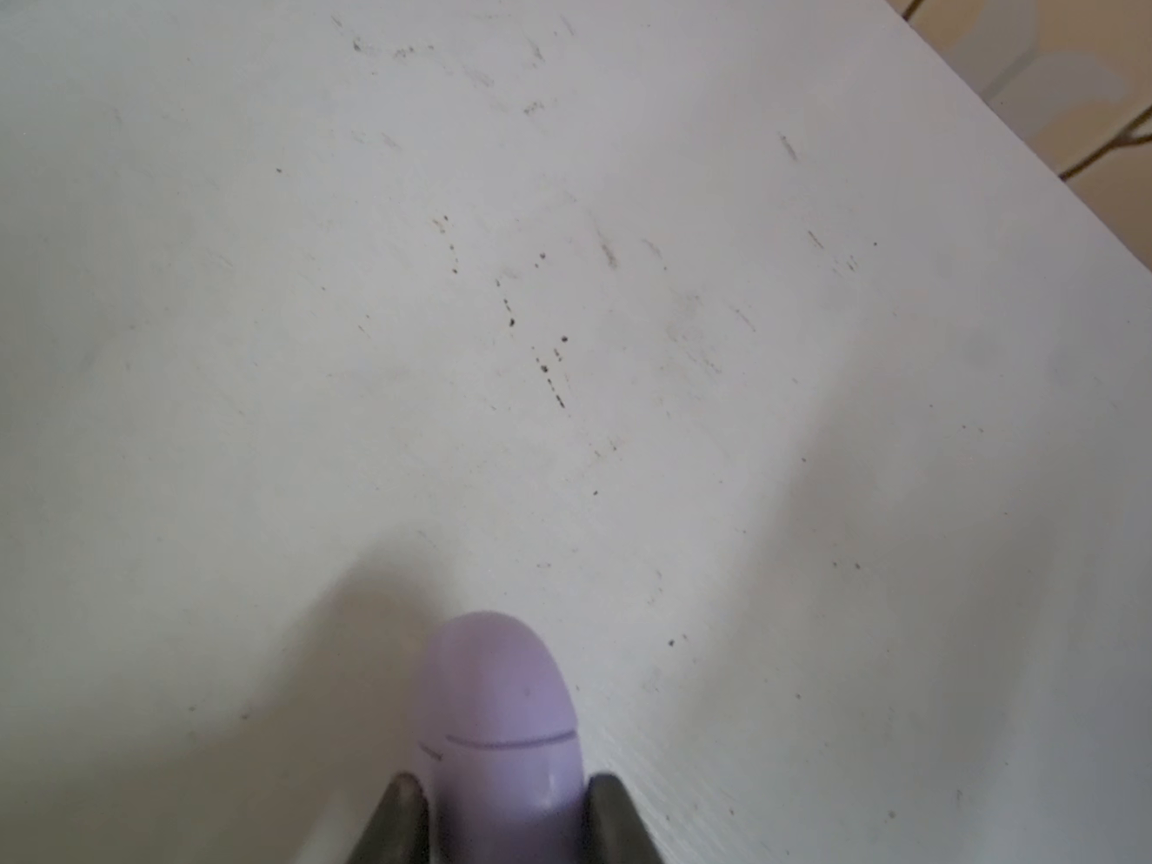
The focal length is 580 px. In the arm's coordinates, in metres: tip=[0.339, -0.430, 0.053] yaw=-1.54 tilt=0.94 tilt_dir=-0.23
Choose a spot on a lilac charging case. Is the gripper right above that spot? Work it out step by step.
Lilac charging case: pixel (508, 769)
Going straight down, the gripper lands at: (505, 813)
Gap right in the image ≈ -0.004 m
Gap up in the image ≈ 0.006 m
Image right, in the arm's axes = (cos(yaw), sin(yaw)) = (cos(-1.54), sin(-1.54)) = (0.031, -1.000)
Image up, in the arm's axes = (-sin(yaw), cos(yaw)) = (1.000, 0.031)
Move = gap right × image right + gap up × image up = -0.004 × (0.031, -1.000) + 0.006 × (1.000, 0.031) = (0.006, 0.004) m
Target = tip + move = (0.339, -0.430) + (0.006, 0.004) = (0.345, -0.426) m
Distance to move = √(0.006² + 0.004²) = 0.007 m
Lined up (within 0.02 m)? 0.007 < 0.02, so yes
